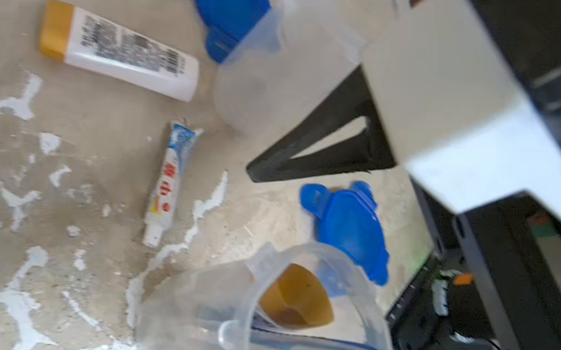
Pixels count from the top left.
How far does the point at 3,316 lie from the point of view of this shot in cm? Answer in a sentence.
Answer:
It's about 18.6 cm away.
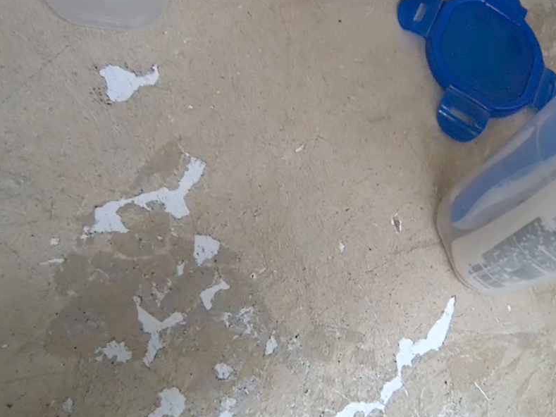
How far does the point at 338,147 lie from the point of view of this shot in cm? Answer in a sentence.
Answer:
It's about 28.6 cm away.
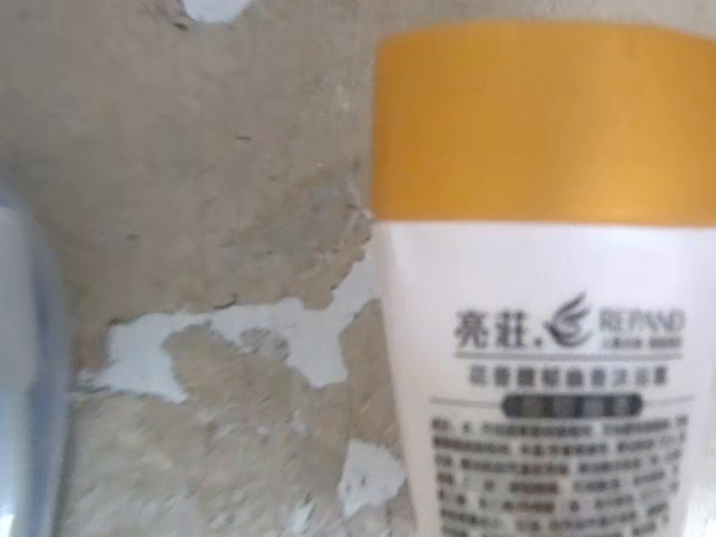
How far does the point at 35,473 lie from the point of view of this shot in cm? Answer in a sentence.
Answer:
It's about 13.9 cm away.
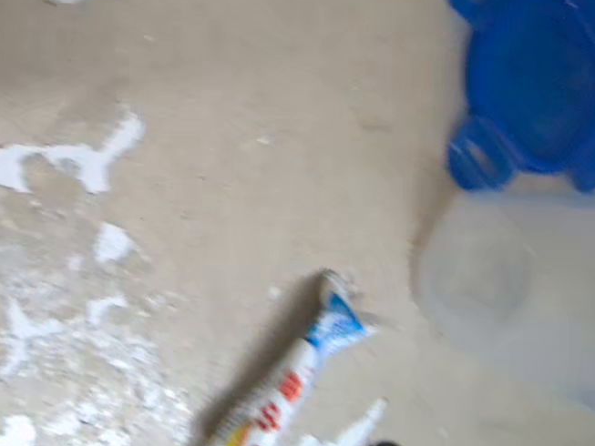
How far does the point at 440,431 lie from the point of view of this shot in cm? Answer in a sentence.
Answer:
It's about 33.3 cm away.
